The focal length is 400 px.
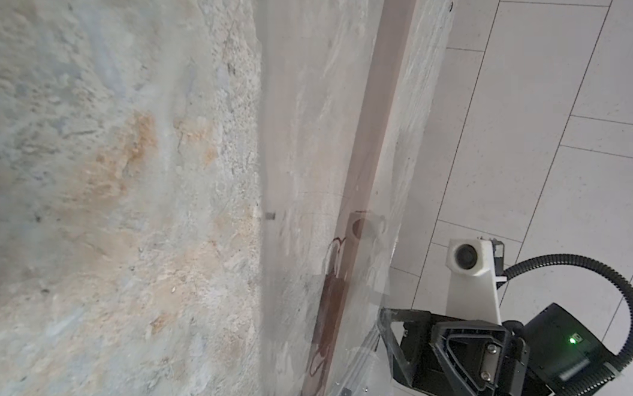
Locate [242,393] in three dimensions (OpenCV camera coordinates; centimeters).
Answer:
(-4.4, 10.8, 22.5)

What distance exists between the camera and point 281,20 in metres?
0.165

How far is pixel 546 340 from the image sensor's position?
1.351ft

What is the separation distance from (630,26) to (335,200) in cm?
50.1

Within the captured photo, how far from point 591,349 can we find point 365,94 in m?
0.309

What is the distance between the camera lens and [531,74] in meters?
0.621

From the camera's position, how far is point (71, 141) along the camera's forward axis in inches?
3.45

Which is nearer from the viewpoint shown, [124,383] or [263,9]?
[124,383]

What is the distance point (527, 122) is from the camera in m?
0.634

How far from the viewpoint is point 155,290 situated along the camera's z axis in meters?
0.130

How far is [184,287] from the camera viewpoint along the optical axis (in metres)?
0.145

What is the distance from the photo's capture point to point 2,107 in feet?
0.236

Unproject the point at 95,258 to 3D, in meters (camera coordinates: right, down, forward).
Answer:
(-0.061, 0.016, 0.102)

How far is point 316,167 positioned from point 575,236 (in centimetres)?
54.0

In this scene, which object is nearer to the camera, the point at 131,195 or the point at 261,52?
the point at 131,195

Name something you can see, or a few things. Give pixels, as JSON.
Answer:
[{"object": "clear sheet", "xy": [320, 170]}]

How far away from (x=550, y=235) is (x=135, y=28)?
67.6 cm
